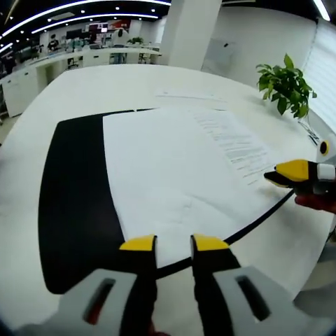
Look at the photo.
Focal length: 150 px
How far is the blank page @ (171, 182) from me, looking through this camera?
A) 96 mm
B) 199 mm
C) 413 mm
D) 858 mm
B) 199 mm
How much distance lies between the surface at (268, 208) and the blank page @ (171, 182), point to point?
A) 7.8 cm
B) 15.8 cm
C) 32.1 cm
B) 15.8 cm
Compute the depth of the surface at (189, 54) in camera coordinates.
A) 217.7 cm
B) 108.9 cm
A) 217.7 cm
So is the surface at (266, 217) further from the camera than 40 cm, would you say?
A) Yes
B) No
B) No
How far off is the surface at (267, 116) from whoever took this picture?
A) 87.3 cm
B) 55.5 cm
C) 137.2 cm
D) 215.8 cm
B) 55.5 cm
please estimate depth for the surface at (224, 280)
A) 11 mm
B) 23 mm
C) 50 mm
C) 50 mm
